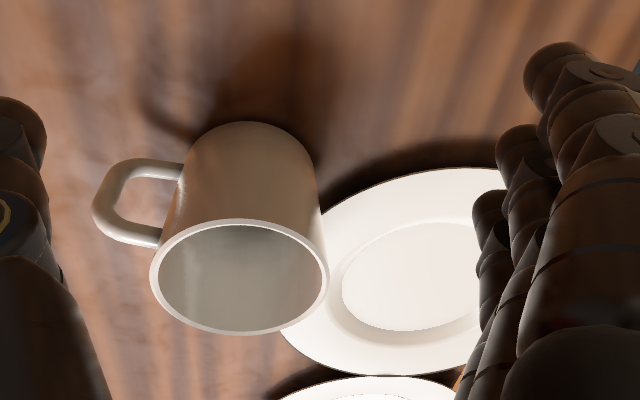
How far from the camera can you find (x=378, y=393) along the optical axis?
47.3 centimetres

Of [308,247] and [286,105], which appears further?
[286,105]

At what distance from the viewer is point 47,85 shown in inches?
9.69

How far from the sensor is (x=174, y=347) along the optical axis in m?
0.416

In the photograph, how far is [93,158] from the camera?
278 millimetres

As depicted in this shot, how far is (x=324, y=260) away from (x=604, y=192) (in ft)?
0.500

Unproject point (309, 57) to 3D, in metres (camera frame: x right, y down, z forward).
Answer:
(-0.006, -0.081, 0.248)

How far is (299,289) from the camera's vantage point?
25.6 centimetres

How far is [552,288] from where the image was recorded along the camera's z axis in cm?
6.1

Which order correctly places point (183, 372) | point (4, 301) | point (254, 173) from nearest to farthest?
1. point (4, 301)
2. point (254, 173)
3. point (183, 372)

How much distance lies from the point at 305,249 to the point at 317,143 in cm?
6.9

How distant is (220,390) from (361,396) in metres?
0.157

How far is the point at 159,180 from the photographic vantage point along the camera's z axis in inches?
11.53

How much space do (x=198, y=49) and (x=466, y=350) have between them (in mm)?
364

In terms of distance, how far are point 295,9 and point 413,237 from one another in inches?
7.45

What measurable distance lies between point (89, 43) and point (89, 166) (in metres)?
0.083

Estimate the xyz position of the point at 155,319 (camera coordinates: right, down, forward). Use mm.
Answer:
(-146, 106, 387)

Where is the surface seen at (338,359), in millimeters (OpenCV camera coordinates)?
(18, 153, 420)

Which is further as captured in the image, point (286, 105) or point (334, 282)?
point (334, 282)

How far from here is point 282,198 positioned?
21.5 cm

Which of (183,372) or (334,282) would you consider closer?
(334,282)

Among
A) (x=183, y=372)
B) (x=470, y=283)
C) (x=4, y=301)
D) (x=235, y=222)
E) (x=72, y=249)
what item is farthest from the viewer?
(x=183, y=372)

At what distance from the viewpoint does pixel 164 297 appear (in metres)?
0.225
